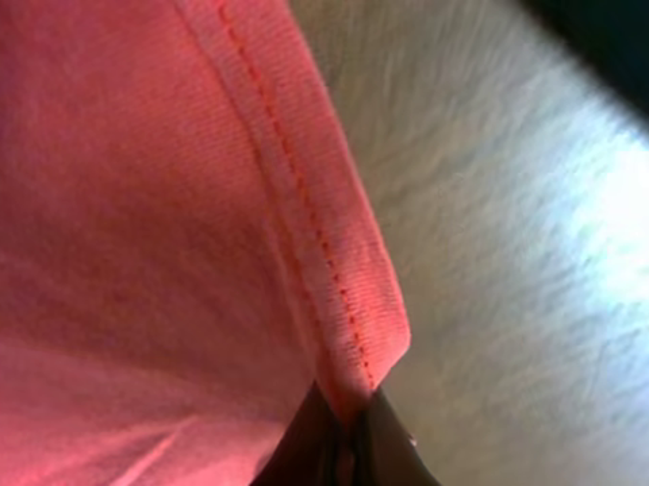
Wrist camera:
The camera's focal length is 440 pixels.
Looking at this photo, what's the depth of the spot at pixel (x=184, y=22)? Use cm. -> 6.6 centimeters
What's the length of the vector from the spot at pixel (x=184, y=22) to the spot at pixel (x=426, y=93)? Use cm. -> 3.9 centimeters
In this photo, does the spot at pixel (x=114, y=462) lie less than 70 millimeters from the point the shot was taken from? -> No
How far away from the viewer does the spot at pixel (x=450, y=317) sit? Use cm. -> 8.7 centimeters
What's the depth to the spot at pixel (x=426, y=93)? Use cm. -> 6.9 centimeters
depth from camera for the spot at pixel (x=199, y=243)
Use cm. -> 8.1 centimeters
